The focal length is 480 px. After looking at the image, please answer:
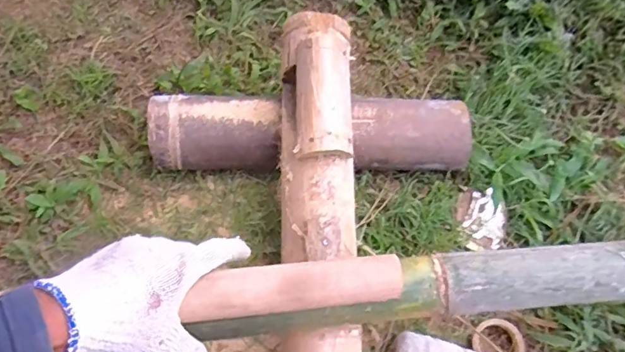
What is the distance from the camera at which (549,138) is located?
0.734 meters

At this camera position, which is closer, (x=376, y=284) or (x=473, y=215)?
(x=376, y=284)

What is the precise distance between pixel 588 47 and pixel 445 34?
22.7 centimetres

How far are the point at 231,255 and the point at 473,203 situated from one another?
0.408m

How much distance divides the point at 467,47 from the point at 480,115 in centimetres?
15.6

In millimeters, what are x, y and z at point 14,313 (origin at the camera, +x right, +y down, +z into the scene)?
(-198, 92, 323)

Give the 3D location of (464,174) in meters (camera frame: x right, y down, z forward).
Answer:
(0.227, -0.003, 0.720)

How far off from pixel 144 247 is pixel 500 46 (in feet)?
2.100

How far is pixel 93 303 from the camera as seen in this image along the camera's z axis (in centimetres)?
34.6

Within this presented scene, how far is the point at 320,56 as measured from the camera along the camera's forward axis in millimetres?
574

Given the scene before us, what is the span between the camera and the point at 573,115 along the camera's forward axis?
770 millimetres

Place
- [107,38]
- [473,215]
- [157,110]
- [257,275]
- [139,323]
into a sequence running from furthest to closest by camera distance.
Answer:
[107,38], [473,215], [157,110], [257,275], [139,323]

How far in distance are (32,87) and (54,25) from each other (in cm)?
12.9

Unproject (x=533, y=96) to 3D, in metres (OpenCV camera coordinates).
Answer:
(0.352, -0.127, 0.771)

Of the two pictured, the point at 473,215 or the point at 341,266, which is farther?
the point at 473,215

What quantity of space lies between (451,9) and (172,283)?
697 millimetres

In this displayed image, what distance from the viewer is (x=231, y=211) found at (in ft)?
2.159

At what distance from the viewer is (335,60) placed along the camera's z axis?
56.9 cm

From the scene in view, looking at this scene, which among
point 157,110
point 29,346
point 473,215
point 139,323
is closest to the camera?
point 29,346

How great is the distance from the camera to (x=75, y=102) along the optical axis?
0.737 metres

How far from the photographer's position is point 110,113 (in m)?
0.733

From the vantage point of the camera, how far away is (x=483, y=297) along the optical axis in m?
0.460
